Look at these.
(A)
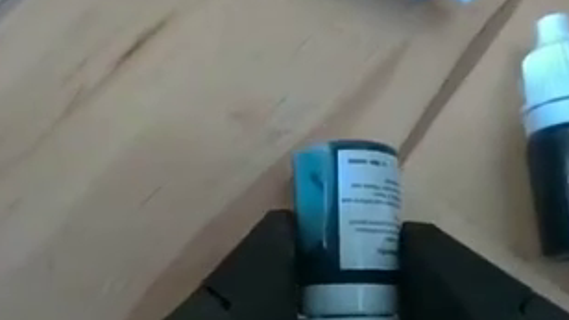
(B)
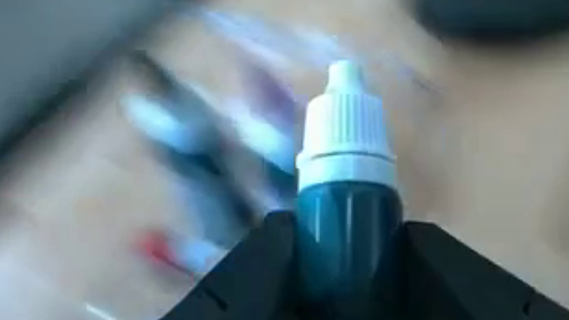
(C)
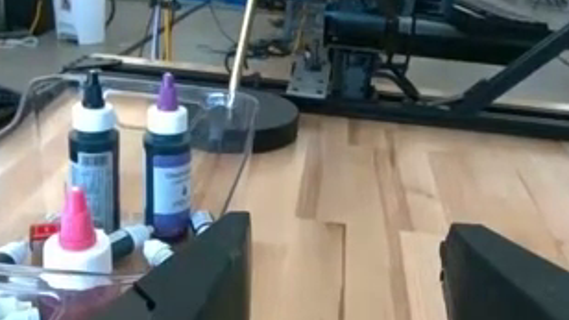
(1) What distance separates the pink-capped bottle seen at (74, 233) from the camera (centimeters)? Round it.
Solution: 25cm
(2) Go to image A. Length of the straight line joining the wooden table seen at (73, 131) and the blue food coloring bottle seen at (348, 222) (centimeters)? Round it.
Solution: 6cm
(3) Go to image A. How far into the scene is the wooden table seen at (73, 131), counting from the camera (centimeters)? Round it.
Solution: 11cm
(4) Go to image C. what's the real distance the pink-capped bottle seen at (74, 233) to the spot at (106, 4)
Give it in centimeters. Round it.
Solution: 358cm
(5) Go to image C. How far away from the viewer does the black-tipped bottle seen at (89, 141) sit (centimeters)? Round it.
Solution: 34cm
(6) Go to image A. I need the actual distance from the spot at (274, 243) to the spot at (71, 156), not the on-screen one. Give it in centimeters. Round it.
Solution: 5cm
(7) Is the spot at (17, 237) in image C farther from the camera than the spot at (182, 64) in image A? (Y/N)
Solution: Y
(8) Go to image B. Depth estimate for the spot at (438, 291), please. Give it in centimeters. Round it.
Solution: 8cm
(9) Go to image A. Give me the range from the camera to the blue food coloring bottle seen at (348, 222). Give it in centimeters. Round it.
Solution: 10cm
